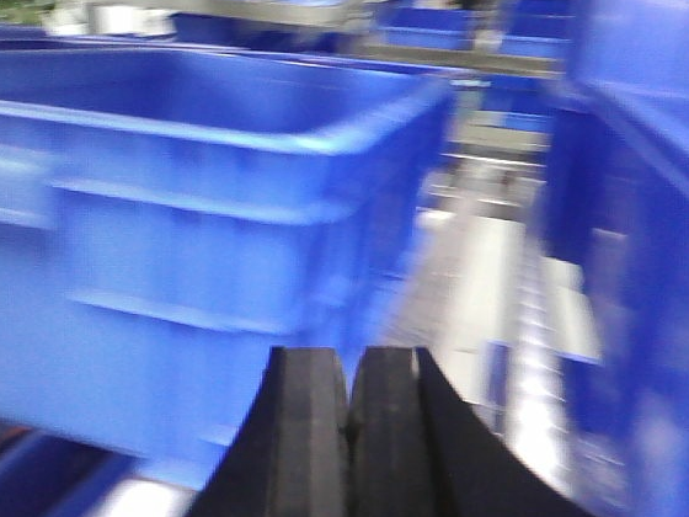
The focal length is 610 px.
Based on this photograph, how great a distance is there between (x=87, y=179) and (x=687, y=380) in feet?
0.80

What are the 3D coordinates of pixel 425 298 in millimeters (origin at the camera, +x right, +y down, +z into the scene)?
(61, 30, 468)

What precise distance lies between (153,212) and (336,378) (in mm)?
163

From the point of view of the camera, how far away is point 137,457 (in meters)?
0.31

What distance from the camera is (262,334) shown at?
0.839 feet

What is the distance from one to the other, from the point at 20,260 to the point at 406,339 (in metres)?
0.24

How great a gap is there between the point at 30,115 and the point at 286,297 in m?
0.12

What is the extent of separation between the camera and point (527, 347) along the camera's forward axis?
18.55 inches

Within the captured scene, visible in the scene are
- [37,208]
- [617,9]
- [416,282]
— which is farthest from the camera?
[617,9]

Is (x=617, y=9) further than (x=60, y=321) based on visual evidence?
Yes

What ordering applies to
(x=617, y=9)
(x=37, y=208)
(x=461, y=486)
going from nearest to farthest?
(x=461, y=486)
(x=37, y=208)
(x=617, y=9)

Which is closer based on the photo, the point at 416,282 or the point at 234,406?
the point at 234,406

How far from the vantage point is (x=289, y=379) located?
102mm

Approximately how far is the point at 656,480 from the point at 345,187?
0.584 feet

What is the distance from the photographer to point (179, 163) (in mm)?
232

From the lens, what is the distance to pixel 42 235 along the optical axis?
0.867 feet

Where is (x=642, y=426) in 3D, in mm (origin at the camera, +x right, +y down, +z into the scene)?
(139, 78, 295)

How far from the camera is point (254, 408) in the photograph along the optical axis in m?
0.10

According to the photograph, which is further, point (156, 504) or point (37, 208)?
point (156, 504)

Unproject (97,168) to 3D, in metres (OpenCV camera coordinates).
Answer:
(-0.097, -0.036, 0.245)

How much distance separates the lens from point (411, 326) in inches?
16.74

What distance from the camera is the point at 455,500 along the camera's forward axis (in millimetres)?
74

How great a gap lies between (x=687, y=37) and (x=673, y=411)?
0.47 metres
